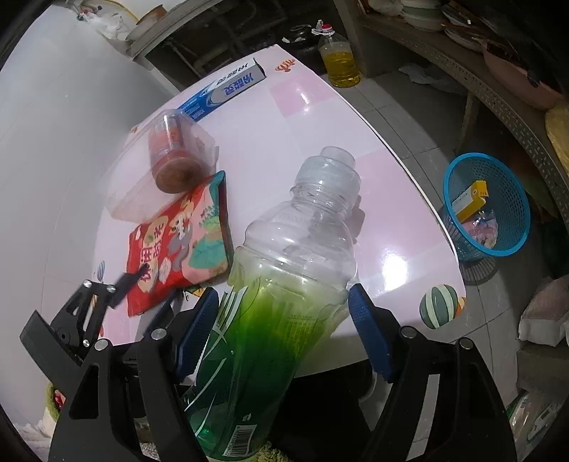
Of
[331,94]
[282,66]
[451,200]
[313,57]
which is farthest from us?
[313,57]

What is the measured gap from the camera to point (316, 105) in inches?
8.76

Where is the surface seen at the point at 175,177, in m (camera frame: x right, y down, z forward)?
(-0.117, -0.063, 0.216)

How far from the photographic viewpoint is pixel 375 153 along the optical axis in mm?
170

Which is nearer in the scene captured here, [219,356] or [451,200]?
[219,356]

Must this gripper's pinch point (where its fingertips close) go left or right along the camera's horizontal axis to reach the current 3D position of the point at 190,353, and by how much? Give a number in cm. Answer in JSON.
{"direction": "left", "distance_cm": 3.7}

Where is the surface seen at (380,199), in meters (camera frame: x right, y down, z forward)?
(0.076, -0.027, 0.154)

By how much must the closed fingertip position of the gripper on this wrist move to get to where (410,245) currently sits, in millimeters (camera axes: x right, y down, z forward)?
(88, -30, 4)

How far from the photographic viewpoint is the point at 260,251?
0.339ft

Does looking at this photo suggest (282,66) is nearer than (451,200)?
Yes

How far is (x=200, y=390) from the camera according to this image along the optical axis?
99 millimetres

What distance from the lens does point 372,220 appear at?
0.496ft

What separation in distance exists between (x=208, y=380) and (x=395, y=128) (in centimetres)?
91.2

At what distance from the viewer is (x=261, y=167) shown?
0.720ft

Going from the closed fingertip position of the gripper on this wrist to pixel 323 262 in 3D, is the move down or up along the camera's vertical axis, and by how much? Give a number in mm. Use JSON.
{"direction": "up", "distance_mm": 24}

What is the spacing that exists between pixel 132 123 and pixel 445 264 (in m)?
1.002

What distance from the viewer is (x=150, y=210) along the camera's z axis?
24.2cm

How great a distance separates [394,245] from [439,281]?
42mm

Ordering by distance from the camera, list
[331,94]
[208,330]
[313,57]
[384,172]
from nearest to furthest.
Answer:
[208,330], [384,172], [331,94], [313,57]

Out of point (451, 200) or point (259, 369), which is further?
point (451, 200)

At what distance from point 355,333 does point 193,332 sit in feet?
0.341

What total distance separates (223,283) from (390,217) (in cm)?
14.8

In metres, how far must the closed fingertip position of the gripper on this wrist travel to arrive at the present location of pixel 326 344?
0.050

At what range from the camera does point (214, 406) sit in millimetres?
91

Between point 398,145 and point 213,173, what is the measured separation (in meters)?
0.703

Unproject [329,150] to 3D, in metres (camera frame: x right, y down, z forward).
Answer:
(0.029, -0.051, 0.123)

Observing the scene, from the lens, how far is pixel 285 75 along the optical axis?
279 millimetres
